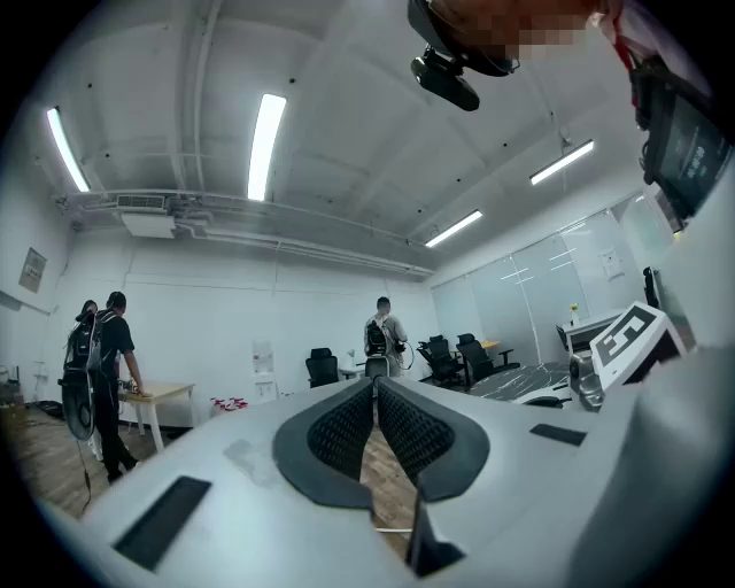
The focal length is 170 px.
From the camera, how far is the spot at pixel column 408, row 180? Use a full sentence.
Judging by eye, the spot at pixel column 408, row 180 is 2.78 m from the camera.

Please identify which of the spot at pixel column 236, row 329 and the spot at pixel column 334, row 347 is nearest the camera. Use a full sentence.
The nearer to the camera, of the spot at pixel column 236, row 329 and the spot at pixel column 334, row 347, is the spot at pixel column 236, row 329.

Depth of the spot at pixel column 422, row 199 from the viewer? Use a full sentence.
Judging by eye, the spot at pixel column 422, row 199 is 3.23 m from the camera.

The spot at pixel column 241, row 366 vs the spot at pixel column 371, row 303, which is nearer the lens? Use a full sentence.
For the spot at pixel column 241, row 366 versus the spot at pixel column 371, row 303, closer to the camera is the spot at pixel column 241, row 366.

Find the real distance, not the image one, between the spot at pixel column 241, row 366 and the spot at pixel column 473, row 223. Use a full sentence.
The segment joining the spot at pixel column 241, row 366 and the spot at pixel column 473, row 223 has a length of 5.35 m.

